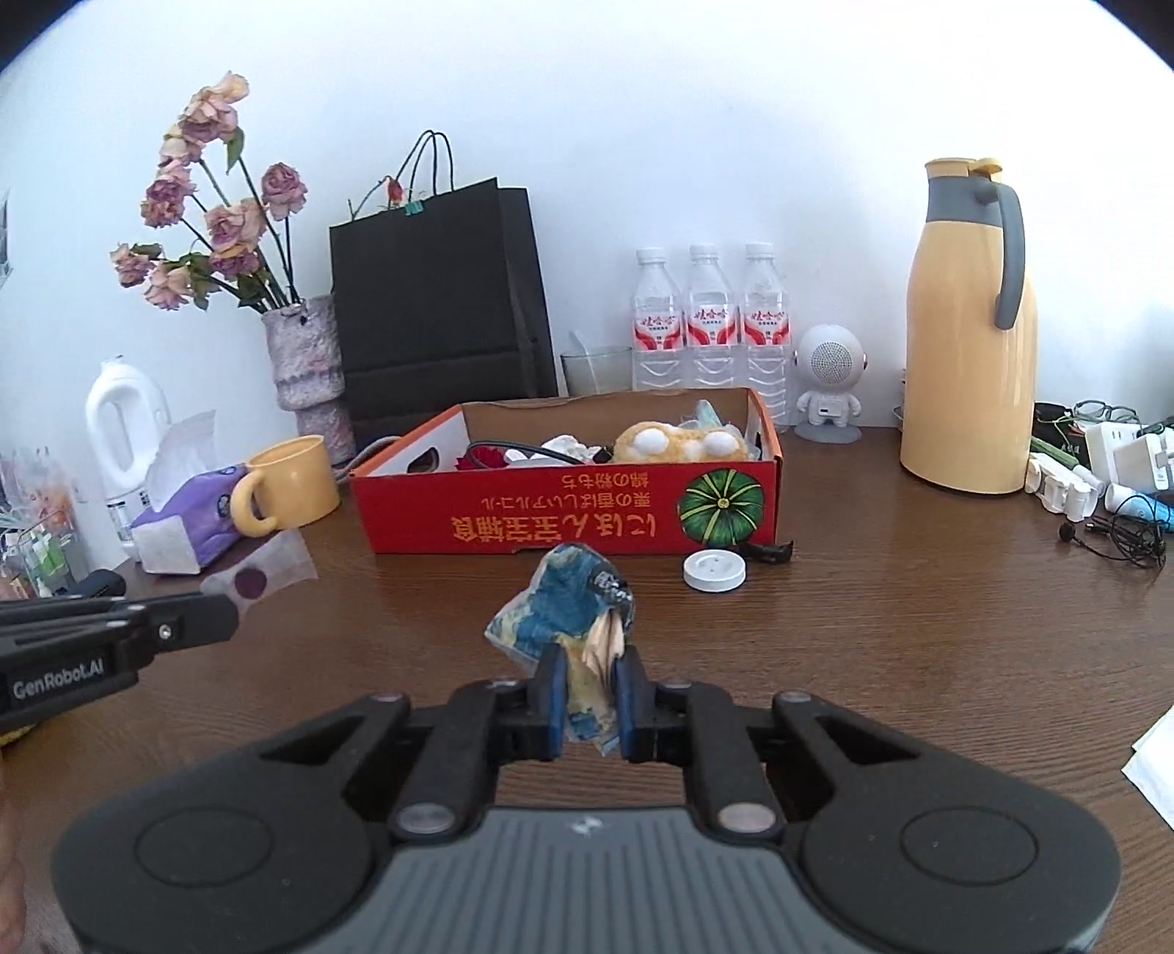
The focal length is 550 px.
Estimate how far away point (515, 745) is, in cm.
9.1
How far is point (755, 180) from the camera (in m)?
0.526
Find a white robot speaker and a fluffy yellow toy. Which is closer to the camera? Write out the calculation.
White robot speaker: at (829, 356), depth ≈ 53.5 cm
Fluffy yellow toy: at (650, 442), depth ≈ 38.2 cm
Compare the depths: 38.2 < 53.5
Closer: fluffy yellow toy
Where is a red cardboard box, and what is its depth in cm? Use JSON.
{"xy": [417, 505], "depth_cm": 40.2}
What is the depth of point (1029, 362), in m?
0.348
